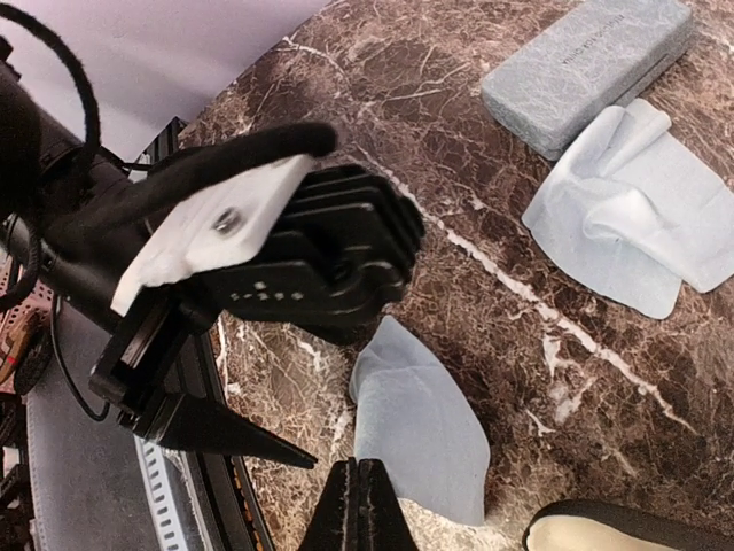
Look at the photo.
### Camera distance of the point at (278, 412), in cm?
24.2

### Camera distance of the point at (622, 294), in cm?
16.4

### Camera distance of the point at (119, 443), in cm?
31.3

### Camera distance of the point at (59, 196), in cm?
11.6

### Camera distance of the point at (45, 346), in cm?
44.5

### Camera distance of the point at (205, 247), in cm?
7.9

